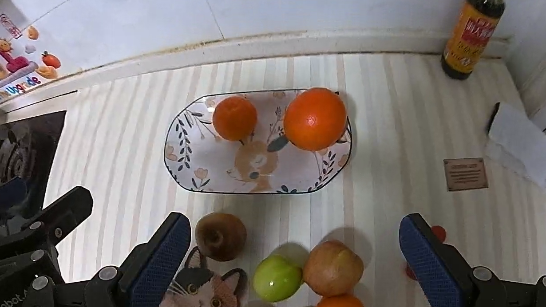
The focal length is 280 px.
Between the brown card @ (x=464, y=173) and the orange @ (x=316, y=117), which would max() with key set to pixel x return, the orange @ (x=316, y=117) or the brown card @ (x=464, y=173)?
the brown card
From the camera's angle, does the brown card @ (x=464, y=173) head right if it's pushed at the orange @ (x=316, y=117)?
no
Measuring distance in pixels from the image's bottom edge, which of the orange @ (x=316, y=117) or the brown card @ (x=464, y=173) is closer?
the brown card
